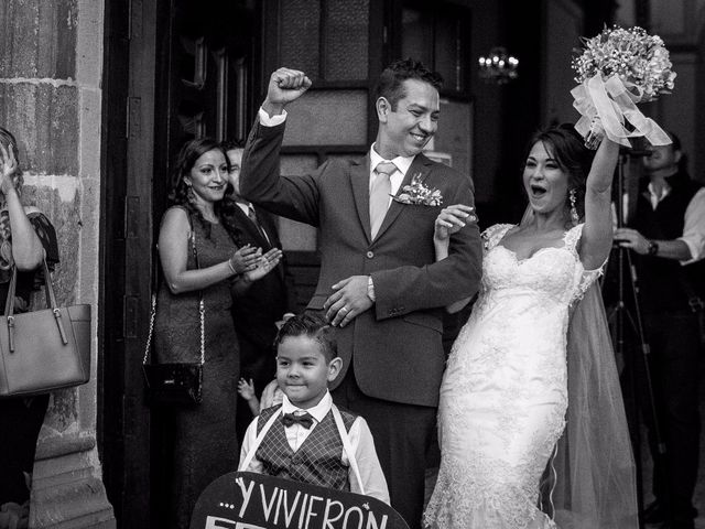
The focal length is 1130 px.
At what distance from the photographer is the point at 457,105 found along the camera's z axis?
7742 millimetres

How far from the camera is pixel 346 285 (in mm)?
3867

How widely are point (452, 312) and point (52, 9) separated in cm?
212

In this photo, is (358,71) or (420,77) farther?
(358,71)

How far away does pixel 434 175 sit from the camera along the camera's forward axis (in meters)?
4.09

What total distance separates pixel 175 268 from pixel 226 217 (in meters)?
0.44

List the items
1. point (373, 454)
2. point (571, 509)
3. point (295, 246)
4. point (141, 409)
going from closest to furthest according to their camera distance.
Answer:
point (373, 454), point (571, 509), point (141, 409), point (295, 246)

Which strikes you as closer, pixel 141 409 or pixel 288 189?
pixel 288 189

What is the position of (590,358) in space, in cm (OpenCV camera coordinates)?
(93, 37, 439)

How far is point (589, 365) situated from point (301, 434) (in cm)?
132

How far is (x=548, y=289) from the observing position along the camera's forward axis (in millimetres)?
4297

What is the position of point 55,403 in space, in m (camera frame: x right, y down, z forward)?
(-1.26, 0.59, 4.81)

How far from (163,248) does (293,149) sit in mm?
1332

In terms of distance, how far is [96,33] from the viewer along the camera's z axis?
4.91 metres

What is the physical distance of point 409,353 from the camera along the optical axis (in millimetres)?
3973

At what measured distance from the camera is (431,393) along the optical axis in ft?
13.2

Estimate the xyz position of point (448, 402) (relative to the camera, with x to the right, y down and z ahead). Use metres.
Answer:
(0.36, 0.52, 4.25)

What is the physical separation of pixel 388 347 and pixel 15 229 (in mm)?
1462

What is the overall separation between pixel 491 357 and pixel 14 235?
184 centimetres

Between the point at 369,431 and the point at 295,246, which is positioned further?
the point at 295,246

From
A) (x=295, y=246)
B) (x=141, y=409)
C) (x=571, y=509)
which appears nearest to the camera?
(x=571, y=509)

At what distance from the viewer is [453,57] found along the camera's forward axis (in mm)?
7660

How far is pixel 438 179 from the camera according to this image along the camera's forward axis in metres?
4.07
